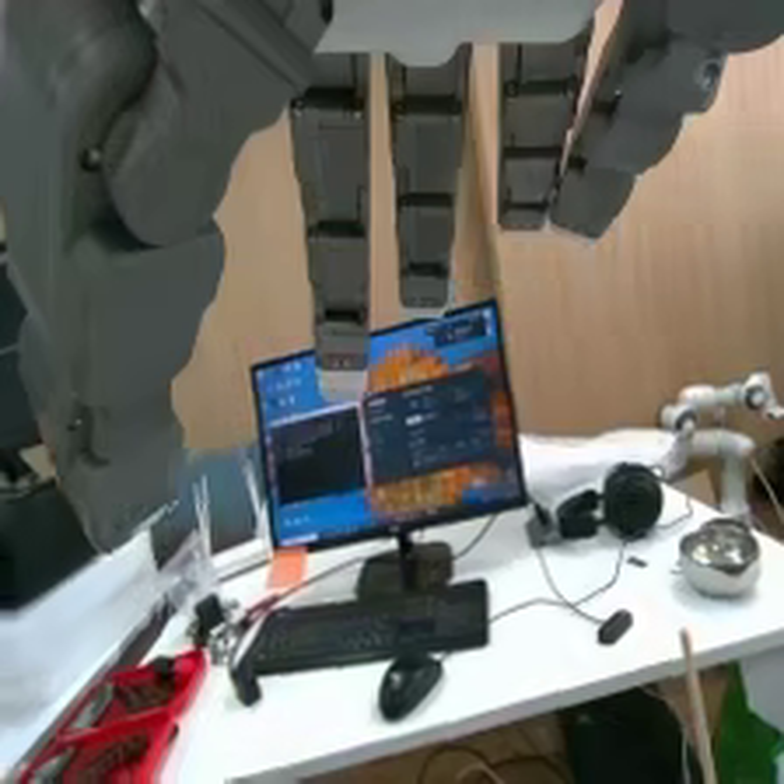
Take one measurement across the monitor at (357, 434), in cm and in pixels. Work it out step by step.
Real size ≈ 53.7 cm
Edges: (263, 454), (514, 403)
Apparent size = √((514 − 263)² + (454 − 403)²) = 256 px
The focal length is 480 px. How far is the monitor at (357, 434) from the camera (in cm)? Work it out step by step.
Depth = focal length × real size ÷ apparent size = 480 × 53.7 ÷ 256 = 100.7 cm
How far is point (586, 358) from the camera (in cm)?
261.1
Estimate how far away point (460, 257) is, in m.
2.769
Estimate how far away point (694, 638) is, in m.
0.656
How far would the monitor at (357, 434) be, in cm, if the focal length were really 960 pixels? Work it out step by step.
Depth = focal length × real size ÷ apparent size = 960 × 53.7 ÷ 256 = 201.4 cm
